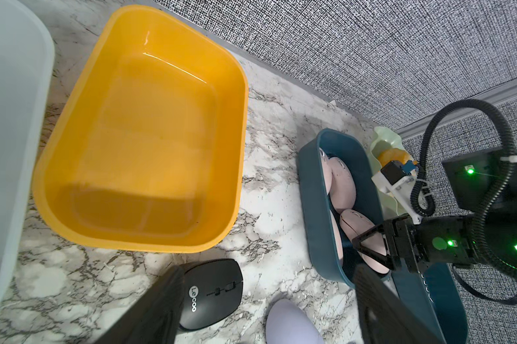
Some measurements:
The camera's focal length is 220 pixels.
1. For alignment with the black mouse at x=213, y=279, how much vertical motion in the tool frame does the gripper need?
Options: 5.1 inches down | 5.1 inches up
5.1 inches down
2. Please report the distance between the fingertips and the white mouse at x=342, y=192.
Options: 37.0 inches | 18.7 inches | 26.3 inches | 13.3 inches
13.3 inches
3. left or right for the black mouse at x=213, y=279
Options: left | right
left
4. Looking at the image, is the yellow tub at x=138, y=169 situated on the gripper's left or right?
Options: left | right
left
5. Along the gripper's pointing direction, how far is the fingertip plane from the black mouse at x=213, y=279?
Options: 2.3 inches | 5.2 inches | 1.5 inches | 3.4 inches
3.4 inches
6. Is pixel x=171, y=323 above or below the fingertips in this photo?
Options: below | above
below
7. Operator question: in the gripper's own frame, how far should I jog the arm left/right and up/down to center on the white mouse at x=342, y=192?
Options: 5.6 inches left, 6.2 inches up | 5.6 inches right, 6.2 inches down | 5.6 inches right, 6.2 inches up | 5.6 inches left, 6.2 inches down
5.6 inches right, 6.2 inches down
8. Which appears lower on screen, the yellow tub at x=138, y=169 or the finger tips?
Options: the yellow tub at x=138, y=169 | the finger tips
the finger tips
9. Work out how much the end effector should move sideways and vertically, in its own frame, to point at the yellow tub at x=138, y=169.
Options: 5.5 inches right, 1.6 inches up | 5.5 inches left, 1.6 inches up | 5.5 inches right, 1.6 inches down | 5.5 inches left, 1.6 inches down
5.5 inches left, 1.6 inches down
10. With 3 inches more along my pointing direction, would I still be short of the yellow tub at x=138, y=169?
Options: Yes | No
Yes
